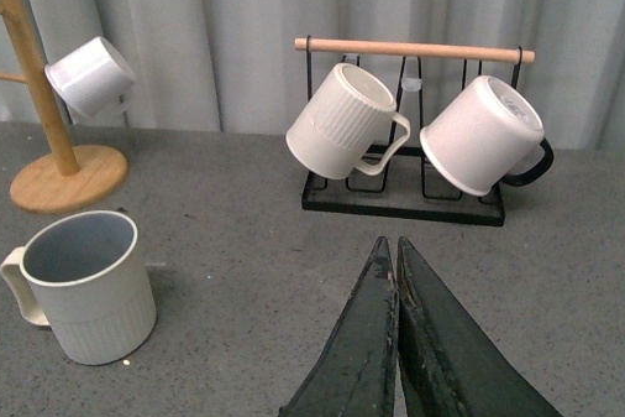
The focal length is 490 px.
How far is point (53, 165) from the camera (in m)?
0.62
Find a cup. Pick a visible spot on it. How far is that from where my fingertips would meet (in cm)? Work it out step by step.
Where the fingertips would meet: pixel (378, 249), depth ≈ 10.0 cm
Cup: pixel (98, 311), depth ≈ 35.5 cm
Forward = object depth − fingertip depth = 35.5 − 10.0 = 25.5 cm
Right of the fingertips ≈ -18.3 cm
Down from the fingertips ≈ 10.3 cm
Distance = √(forward² + right² + down²) = √(25.5² + (-18.3)² + 10.3²) = 33.0 cm
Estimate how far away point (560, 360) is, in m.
0.39
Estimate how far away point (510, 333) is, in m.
0.42
